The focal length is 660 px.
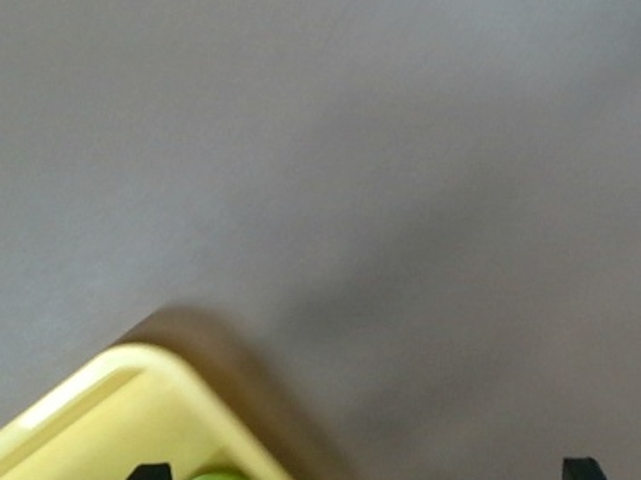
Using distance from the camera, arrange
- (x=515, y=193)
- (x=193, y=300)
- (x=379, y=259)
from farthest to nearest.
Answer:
(x=193, y=300) → (x=379, y=259) → (x=515, y=193)

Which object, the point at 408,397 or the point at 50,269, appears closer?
the point at 408,397

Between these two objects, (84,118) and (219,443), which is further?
(219,443)

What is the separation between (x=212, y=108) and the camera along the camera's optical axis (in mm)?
340

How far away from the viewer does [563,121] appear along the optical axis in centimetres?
30.3

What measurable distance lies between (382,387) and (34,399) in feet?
0.690

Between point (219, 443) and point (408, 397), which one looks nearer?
point (408, 397)

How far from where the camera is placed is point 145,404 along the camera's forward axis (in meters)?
0.397

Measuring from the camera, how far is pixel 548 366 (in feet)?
1.119

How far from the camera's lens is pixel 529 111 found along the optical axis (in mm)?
305

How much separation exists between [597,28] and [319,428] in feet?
0.853

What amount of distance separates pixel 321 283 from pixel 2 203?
17.9cm

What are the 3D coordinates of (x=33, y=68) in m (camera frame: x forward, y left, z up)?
(0.356, 0.144, 0.087)

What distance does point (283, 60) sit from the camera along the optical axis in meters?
0.325

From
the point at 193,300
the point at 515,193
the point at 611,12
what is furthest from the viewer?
the point at 193,300

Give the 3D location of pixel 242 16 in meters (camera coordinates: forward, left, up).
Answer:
(0.323, 0.036, 0.108)

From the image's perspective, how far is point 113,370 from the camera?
36.4cm

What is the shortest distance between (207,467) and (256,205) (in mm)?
164

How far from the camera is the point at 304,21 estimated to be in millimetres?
317

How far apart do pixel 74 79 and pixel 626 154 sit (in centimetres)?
27.8

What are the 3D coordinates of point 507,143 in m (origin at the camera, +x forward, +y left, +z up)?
(0.312, -0.091, 0.047)

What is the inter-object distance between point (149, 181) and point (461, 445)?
0.223 metres

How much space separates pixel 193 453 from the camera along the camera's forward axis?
401 mm
